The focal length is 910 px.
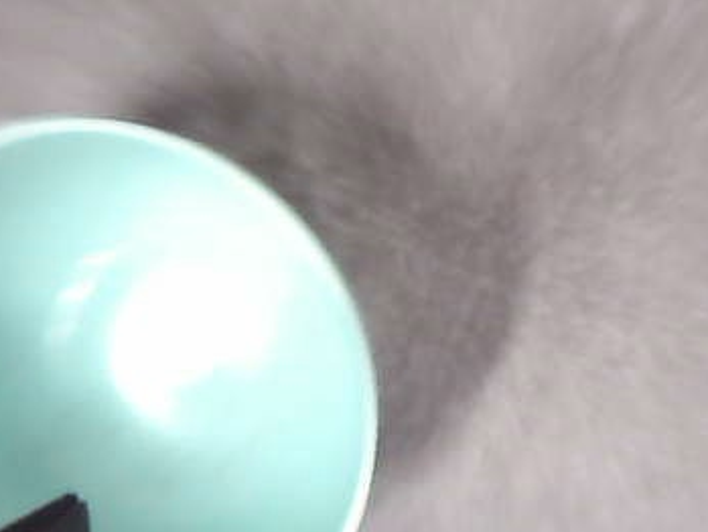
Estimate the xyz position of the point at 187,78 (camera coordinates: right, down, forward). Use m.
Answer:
(-0.042, -0.048, 0.242)

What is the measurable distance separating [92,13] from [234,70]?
0.041 metres

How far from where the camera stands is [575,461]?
225mm

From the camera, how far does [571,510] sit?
0.741ft

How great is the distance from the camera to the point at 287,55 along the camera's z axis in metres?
0.235

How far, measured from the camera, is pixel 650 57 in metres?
0.214

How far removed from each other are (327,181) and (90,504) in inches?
3.90

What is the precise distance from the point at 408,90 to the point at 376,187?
0.025 m

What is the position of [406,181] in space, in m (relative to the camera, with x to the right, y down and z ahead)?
(0.013, -0.021, 0.230)

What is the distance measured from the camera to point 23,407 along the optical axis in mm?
232

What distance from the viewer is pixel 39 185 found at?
214mm

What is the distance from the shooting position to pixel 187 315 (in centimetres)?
24.1

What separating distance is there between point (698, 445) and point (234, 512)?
0.114m

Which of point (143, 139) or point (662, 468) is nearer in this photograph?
point (143, 139)

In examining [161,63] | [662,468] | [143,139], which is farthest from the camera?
[161,63]

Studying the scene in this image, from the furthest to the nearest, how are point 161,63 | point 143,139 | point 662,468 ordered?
1. point 161,63
2. point 662,468
3. point 143,139

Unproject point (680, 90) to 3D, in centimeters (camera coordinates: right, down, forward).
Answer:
(7.7, -4.1, 21.2)

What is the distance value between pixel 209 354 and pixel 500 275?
0.255 feet

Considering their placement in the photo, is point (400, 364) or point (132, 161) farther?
point (400, 364)

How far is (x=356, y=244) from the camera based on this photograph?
0.235 m

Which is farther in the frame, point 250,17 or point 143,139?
point 250,17

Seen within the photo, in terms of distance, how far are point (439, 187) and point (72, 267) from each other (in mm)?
93

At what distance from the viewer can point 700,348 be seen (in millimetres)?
216
